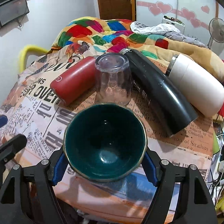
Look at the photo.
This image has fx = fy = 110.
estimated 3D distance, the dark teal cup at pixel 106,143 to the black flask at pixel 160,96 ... 4 inches.
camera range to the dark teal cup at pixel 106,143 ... 5 inches.
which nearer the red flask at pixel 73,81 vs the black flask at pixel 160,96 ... The black flask.
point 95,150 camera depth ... 5 inches.
